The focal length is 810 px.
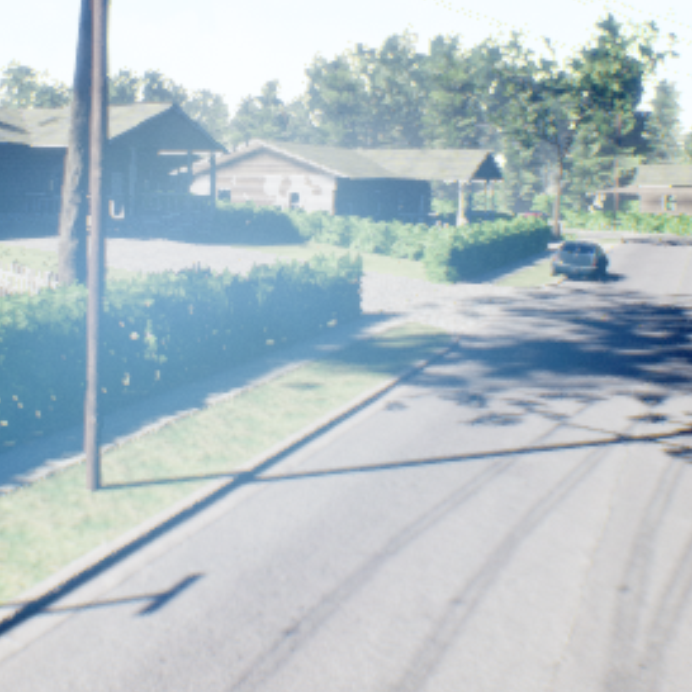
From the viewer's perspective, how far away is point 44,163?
38404 millimetres

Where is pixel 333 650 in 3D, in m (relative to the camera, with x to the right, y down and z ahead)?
(-0.20, 2.59, 7.82)

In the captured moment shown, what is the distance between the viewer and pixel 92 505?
10.1 metres

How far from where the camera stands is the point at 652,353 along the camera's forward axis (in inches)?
868

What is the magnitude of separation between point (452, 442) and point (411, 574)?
4.75 metres

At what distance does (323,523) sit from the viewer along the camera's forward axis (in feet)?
34.2

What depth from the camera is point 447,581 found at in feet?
30.4

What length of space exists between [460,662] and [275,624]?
1.65 meters

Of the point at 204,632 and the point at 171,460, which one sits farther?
the point at 171,460

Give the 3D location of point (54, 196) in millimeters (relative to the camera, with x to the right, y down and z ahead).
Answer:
(-13973, -7073, 36538)

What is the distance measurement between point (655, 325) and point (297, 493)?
59.8 ft

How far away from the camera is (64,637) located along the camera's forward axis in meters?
7.56

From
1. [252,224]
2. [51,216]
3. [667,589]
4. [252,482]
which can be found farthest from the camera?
[252,224]

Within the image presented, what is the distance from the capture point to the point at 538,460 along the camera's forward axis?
525 inches

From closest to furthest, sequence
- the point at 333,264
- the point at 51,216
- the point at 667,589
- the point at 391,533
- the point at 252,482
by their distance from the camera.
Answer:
the point at 667,589 < the point at 391,533 < the point at 252,482 < the point at 333,264 < the point at 51,216

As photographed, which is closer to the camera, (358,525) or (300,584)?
(300,584)

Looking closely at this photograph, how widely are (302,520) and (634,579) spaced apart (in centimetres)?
361

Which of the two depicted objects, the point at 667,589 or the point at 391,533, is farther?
the point at 391,533

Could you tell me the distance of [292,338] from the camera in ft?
71.0

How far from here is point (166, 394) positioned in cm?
1520

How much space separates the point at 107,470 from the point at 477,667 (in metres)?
5.63

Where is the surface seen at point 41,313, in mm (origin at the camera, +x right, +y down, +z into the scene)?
(-4845, -515, 12386)

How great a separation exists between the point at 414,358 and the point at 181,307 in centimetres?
602
